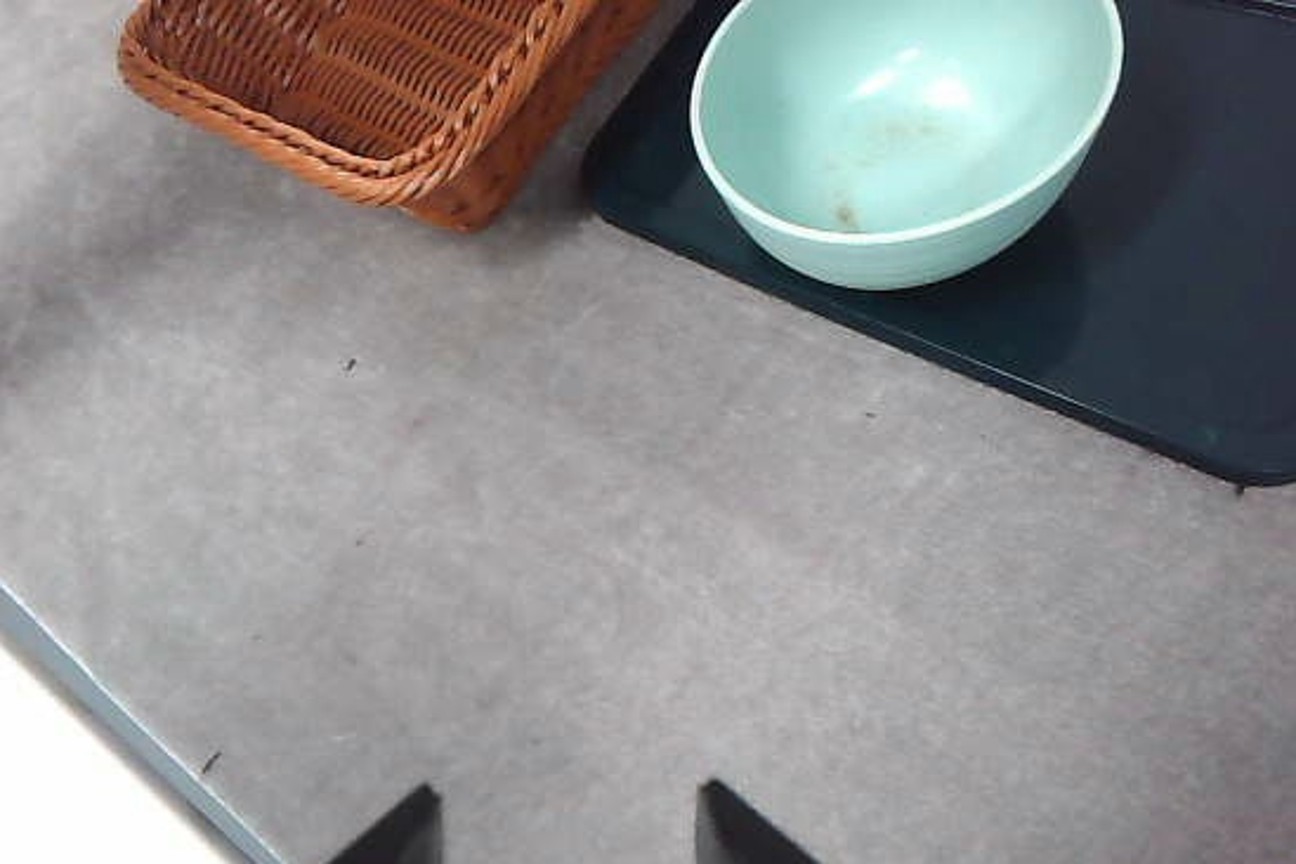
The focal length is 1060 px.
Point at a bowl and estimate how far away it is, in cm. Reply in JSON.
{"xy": [900, 131], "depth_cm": 36.8}
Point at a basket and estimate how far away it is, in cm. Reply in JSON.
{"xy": [381, 83], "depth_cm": 45.6}
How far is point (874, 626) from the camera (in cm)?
31.5
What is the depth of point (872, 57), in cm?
36.6
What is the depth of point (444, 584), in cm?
36.6
